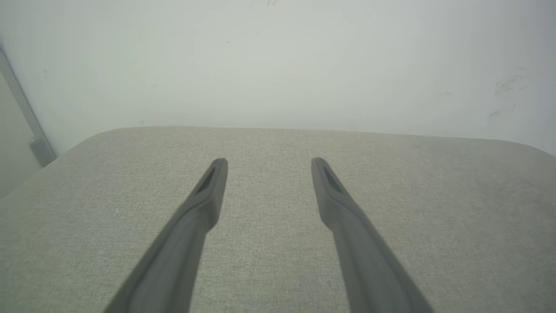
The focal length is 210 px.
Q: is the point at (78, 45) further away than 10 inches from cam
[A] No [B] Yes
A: [B] Yes
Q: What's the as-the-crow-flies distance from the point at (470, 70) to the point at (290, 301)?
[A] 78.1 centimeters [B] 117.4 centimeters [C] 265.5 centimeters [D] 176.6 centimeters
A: [A] 78.1 centimeters
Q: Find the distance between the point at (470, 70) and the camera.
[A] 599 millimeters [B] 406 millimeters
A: [A] 599 millimeters
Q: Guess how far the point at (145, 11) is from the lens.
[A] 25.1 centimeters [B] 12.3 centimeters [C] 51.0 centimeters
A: [C] 51.0 centimeters
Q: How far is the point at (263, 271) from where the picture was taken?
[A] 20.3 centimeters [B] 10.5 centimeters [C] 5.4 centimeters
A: [A] 20.3 centimeters
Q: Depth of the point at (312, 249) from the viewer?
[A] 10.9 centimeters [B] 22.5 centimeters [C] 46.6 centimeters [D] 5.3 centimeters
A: [B] 22.5 centimeters
